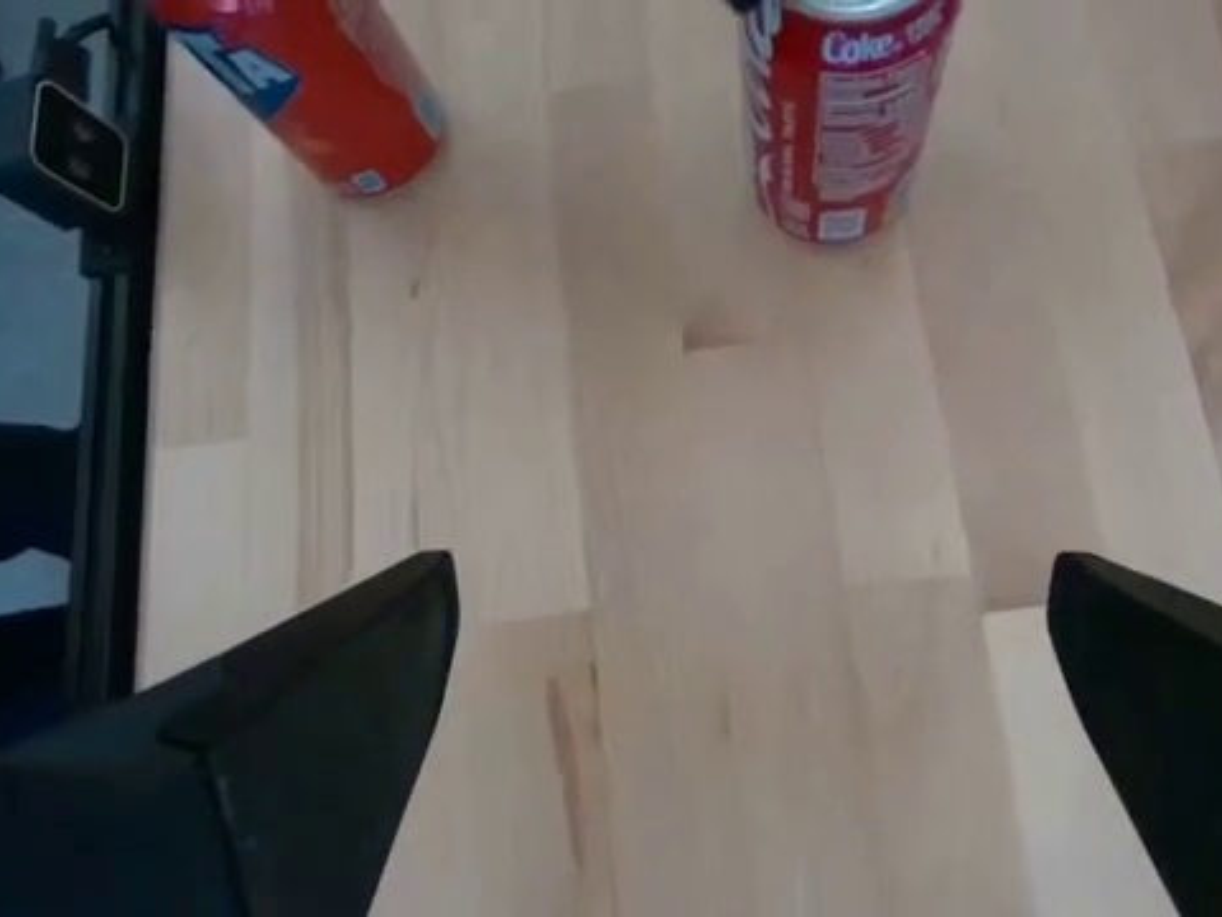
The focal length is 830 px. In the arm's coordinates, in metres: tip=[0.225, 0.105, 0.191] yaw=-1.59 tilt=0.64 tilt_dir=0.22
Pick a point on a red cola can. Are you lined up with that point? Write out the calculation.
Red cola can: pixel (841, 54)
Spot straight below the gripper: (808, 649)
Offset right in the picture ≈ 0.018 m
Offset up in the picture ≈ 0.157 m
Picture right, in the arm's axes = (cos(yaw), sin(yaw)) = (cos(-1.59), sin(-1.59)) = (-0.019, -1.000)
Picture up, in the arm's axes = (-sin(yaw), cos(yaw)) = (1.000, -0.019)
Move = offset right × picture right + offset up × picture up = 0.018 × (-0.019, -1.000) + 0.157 × (1.000, -0.019) = (0.157, -0.021) m
Target = tip + move = (0.225, 0.105) + (0.157, -0.021) = (0.382, 0.084) m
Length of the move = √(0.157² + (-0.021)²) = 0.158 m
Lined up (within 0.02 m)? 0.158 ≥ 0.02, so no
